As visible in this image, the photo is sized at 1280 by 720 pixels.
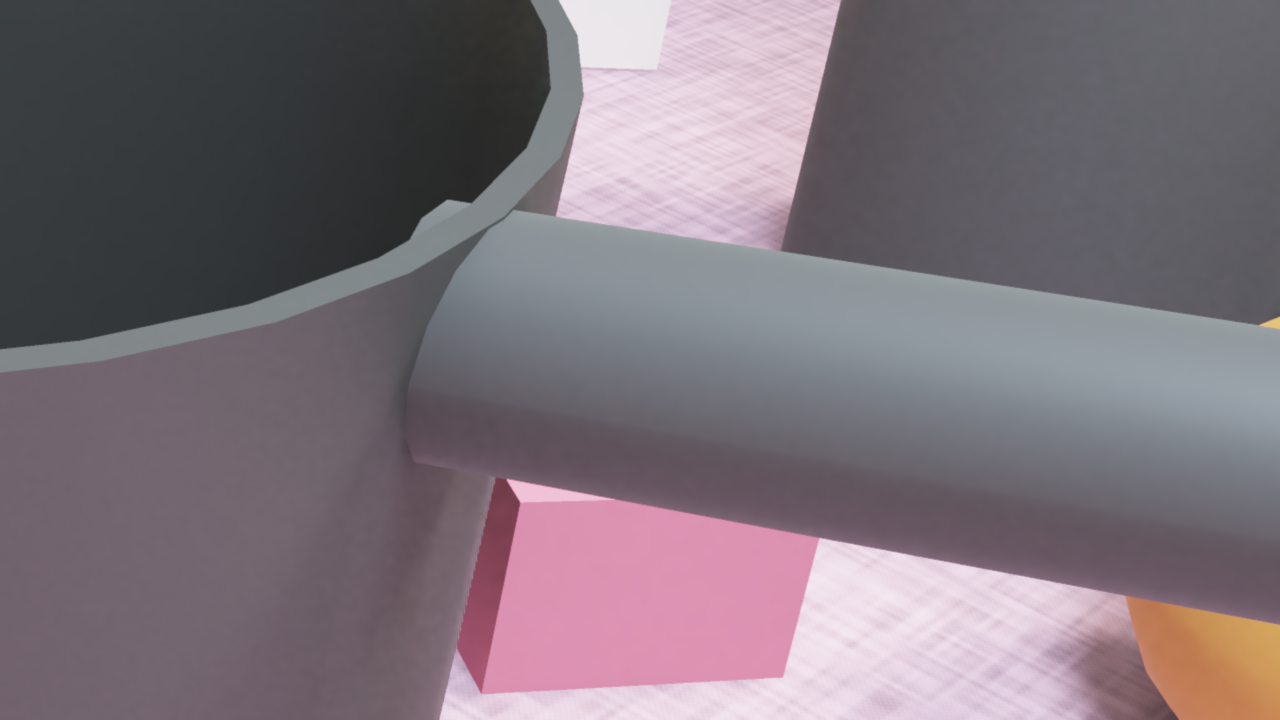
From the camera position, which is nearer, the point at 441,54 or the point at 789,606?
the point at 441,54

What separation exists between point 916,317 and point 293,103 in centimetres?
12.4

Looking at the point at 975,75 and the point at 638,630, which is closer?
the point at 638,630

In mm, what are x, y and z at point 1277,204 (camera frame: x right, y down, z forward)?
(91, -22, 407)

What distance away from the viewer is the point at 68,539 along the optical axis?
20.1cm

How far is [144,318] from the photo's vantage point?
1.127ft

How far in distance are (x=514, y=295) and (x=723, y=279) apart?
1.6cm

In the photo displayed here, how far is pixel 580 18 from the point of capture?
0.52m

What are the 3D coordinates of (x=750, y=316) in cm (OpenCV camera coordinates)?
(0.8, -0.3, 21.6)

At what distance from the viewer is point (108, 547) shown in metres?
0.20

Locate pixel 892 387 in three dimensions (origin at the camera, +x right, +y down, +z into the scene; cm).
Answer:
(1.9, 0.2, 21.1)

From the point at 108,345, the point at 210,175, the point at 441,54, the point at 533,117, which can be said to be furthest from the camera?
the point at 210,175

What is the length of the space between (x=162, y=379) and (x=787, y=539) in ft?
0.51

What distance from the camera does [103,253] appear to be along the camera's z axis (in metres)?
0.34

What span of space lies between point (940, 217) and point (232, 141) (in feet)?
0.41

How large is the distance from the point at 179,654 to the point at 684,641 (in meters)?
0.14

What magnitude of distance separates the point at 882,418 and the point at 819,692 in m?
0.15

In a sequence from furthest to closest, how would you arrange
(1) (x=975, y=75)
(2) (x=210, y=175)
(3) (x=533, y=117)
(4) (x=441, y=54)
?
(1) (x=975, y=75) > (2) (x=210, y=175) > (4) (x=441, y=54) > (3) (x=533, y=117)

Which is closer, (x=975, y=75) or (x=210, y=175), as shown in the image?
(x=210, y=175)

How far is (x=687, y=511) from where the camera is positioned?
0.735 ft

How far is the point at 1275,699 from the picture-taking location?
1.062ft

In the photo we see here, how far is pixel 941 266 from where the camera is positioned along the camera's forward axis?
1.367ft

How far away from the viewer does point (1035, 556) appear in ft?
0.69
